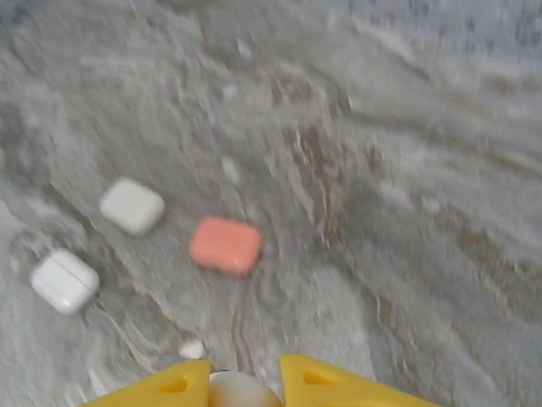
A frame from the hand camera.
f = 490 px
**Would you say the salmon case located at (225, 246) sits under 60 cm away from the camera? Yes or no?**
Yes

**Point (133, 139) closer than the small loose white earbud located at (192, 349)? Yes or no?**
No

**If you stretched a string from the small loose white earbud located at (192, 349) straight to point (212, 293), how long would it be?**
About 48 mm

